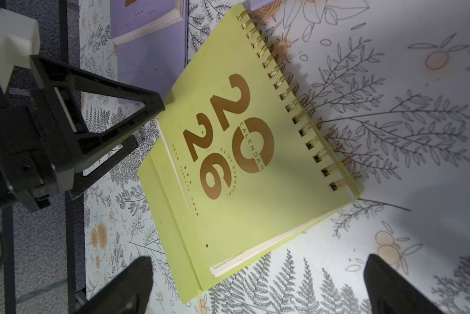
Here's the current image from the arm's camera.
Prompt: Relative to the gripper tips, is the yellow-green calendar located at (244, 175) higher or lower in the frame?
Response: Higher.

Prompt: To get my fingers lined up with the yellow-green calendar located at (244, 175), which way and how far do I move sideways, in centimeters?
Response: Left: 0.9 cm.

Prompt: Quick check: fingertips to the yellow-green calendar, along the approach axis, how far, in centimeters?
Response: 7.0 cm.

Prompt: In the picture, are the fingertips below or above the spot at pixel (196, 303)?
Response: Above.

